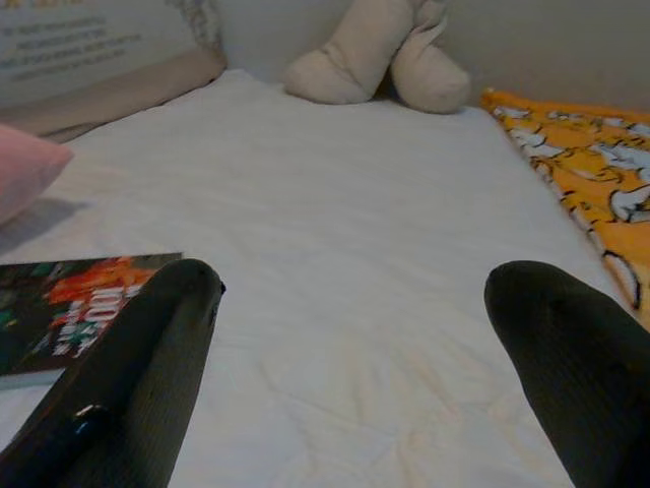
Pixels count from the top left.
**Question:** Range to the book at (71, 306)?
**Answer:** 33.8 cm

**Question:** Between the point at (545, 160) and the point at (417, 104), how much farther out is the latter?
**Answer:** 24.3 cm

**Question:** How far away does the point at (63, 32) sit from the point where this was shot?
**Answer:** 69.4 cm

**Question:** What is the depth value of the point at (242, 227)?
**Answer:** 49.4 cm

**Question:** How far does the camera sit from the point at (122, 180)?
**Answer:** 56.8 cm

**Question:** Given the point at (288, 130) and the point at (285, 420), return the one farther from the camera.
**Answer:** the point at (288, 130)

